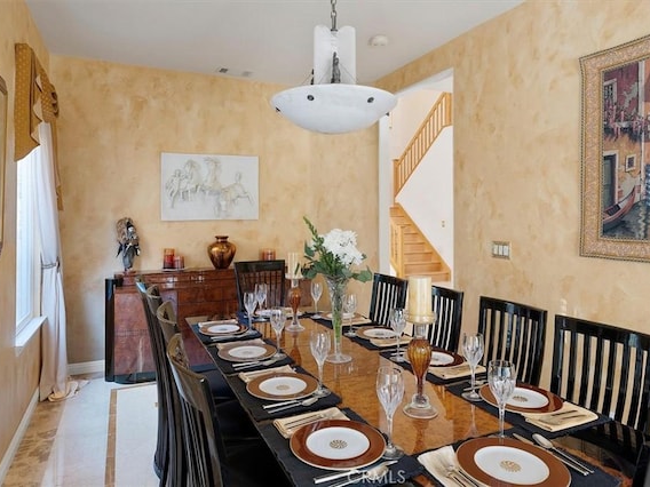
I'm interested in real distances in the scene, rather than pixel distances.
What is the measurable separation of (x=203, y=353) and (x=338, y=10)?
3060mm

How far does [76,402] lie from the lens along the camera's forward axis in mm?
3525

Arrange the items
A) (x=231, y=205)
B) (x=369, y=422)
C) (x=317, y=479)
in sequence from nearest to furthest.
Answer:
1. (x=317, y=479)
2. (x=369, y=422)
3. (x=231, y=205)

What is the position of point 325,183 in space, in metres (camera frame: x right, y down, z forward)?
(0.01, -0.69, 5.13)

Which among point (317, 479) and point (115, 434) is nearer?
point (317, 479)

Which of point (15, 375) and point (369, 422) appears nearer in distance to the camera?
point (369, 422)

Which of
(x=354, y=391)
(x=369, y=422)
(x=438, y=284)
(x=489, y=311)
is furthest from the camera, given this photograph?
(x=438, y=284)

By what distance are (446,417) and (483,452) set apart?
0.84 feet

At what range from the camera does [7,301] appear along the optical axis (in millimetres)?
2691

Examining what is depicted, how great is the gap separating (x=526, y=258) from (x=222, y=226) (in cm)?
299

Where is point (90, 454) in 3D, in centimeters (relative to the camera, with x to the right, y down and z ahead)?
(-143, 129, 276)

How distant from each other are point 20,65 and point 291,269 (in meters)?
2.10

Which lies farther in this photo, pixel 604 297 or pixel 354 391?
pixel 604 297

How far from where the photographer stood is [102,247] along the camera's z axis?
4.32 metres

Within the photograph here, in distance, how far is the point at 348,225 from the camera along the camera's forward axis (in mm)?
5173

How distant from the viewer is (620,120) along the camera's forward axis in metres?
2.56

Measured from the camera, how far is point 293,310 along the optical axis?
2.70 m

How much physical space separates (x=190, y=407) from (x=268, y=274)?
8.36 feet

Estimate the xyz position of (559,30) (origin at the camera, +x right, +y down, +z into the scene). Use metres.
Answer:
(1.52, -1.38, 2.90)

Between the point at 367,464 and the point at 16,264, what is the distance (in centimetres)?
281

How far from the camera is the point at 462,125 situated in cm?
375

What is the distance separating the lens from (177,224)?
459 cm

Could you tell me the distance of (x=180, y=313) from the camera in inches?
165
